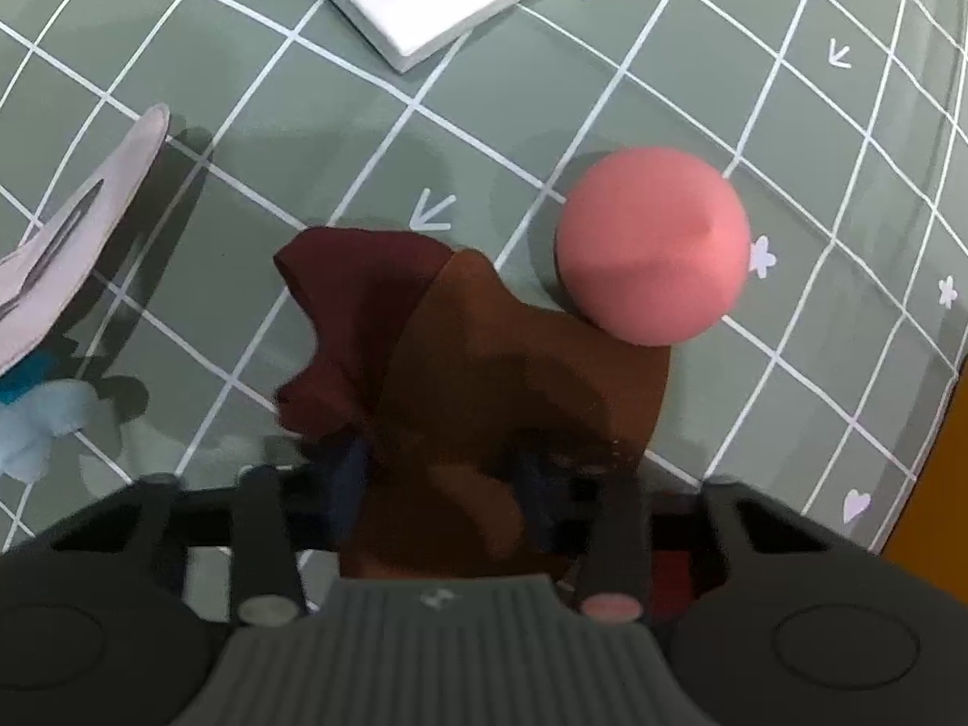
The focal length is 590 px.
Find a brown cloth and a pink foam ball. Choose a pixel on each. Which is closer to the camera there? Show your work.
Brown cloth: at (483, 371), depth ~ 15.6 cm
Pink foam ball: at (652, 238), depth ~ 12.6 cm
Depths: 12.6 < 15.6
Answer: pink foam ball
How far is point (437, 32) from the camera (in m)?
0.149
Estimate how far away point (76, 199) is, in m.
0.134
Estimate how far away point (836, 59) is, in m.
0.169
